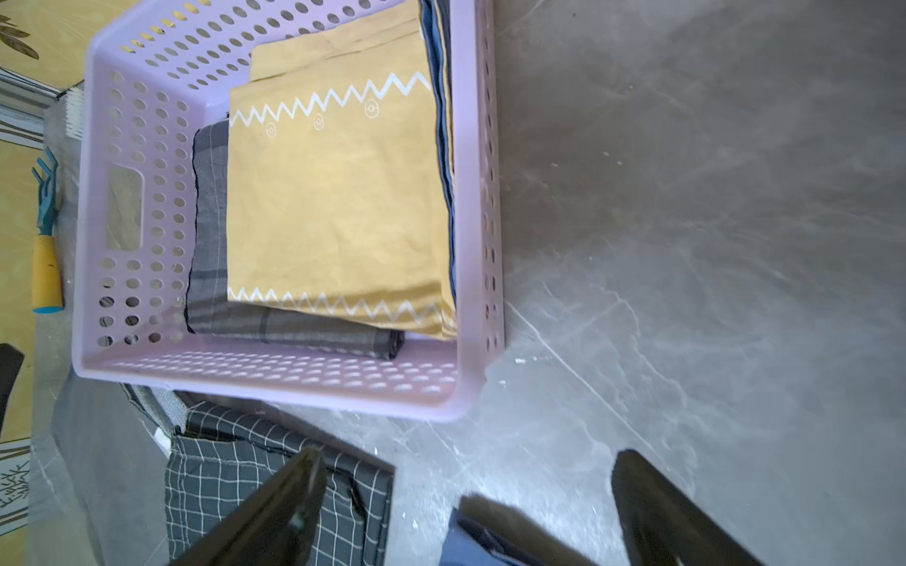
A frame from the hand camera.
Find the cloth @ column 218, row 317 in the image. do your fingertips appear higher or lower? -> lower
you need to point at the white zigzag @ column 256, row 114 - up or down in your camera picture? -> up
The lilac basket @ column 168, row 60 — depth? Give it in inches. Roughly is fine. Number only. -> 11
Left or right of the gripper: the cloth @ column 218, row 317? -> left
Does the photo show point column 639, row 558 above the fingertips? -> no
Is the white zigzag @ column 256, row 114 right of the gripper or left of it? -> left
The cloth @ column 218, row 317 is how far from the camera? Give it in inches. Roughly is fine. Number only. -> 11
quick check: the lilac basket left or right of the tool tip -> left
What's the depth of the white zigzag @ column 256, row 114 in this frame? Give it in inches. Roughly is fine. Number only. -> 10
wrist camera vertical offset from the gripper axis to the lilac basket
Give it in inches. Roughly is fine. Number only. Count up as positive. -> 5
